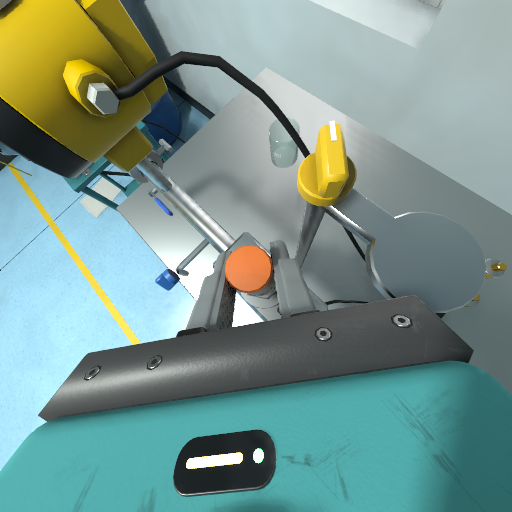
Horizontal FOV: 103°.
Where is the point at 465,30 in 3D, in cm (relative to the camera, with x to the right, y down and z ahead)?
(42.5, -45.8, 41.4)

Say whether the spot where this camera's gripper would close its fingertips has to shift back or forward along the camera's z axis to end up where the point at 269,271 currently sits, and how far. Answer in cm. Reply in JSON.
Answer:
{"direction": "back", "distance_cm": 3.9}

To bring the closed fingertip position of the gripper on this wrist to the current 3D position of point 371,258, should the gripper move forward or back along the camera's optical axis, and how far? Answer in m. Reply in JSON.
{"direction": "back", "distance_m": 0.056}

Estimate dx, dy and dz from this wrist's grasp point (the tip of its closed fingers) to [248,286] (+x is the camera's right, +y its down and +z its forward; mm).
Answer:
(-2, 16, -39)

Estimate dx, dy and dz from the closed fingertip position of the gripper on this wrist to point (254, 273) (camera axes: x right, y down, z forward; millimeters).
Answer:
(1, 9, -38)

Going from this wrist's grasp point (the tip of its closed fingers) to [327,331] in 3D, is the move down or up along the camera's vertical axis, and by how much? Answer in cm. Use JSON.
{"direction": "down", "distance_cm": 2.0}

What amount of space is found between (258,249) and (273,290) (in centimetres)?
6.5

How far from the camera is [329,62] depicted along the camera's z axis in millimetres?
656

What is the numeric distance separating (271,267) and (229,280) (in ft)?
0.08

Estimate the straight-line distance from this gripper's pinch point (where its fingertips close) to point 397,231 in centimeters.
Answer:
9.0

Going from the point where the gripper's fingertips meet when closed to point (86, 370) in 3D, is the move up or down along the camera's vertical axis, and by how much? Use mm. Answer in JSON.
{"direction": "down", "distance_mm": 35}

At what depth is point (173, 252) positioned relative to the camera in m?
0.50

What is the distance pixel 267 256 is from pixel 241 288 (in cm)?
2.3

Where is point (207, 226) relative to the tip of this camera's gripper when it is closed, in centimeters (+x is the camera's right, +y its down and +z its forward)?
(-6.1, -4.0, 11.2)

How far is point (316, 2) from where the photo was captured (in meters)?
0.56

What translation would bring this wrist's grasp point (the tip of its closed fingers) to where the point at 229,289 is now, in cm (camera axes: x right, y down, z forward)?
(-1.3, 1.8, -3.4)

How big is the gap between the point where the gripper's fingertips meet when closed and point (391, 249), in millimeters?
87

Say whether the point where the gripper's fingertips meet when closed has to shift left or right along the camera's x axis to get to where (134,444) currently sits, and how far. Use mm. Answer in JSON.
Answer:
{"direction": "left", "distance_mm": 24}

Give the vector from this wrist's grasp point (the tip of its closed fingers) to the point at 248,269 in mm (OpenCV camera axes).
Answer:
(-2, 6, -37)

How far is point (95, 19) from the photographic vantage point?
0.12 m
